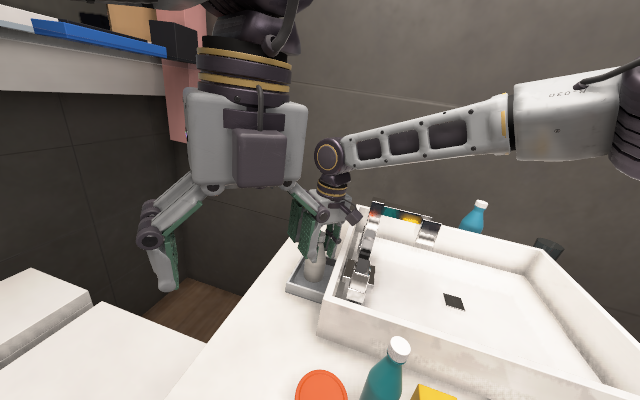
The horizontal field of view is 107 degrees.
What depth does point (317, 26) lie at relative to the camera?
0.831 m

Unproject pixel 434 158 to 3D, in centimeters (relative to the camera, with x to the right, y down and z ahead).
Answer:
(16.1, -5.8, 33.9)

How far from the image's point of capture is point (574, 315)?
0.568 m

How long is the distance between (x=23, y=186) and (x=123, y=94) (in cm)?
43.2

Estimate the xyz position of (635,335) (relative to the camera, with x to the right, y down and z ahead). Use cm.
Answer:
(120.0, 51.6, 91.4)

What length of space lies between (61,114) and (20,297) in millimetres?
537

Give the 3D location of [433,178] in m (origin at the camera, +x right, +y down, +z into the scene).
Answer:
(0.429, -0.081, 0.908)

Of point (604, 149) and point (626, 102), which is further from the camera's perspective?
point (604, 149)

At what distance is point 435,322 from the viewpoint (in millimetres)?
538

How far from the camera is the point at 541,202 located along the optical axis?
840 millimetres

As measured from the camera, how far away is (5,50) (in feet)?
1.919

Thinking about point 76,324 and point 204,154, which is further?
point 76,324

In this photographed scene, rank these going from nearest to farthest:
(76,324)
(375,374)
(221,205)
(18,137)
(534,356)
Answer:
(375,374) < (534,356) < (76,324) < (18,137) < (221,205)

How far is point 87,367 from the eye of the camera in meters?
0.493

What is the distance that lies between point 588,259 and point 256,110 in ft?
4.133

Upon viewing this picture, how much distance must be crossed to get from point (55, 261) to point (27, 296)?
0.991ft

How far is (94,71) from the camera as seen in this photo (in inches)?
30.11

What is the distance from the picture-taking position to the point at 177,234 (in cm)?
135.0

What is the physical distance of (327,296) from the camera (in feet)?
1.449

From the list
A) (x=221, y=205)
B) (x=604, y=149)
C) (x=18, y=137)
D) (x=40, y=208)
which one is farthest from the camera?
(x=221, y=205)

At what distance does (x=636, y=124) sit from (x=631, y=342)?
512 millimetres

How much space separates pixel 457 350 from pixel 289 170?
0.423 meters

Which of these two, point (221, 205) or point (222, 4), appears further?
point (221, 205)
